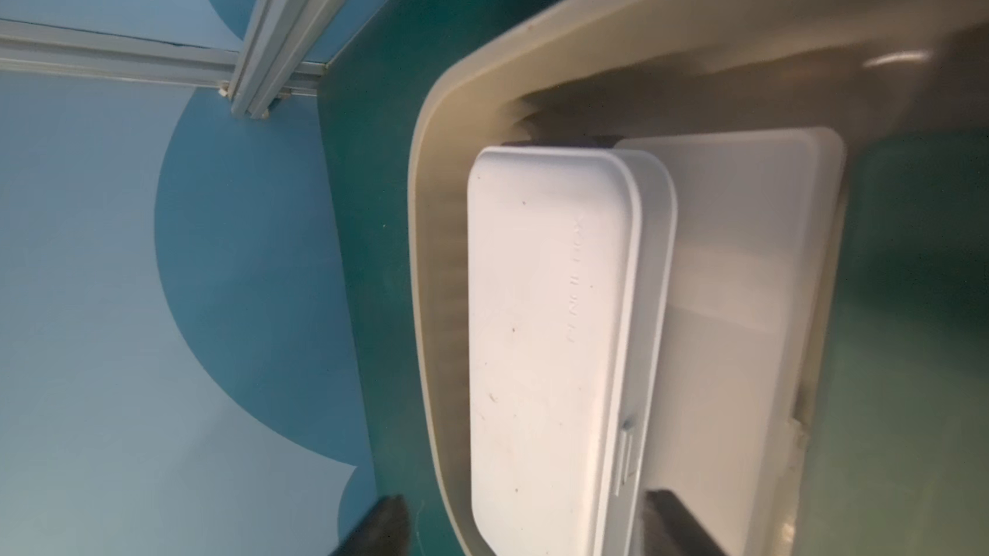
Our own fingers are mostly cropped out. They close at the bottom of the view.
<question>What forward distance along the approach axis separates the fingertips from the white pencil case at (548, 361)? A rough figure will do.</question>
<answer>0.06 m</answer>
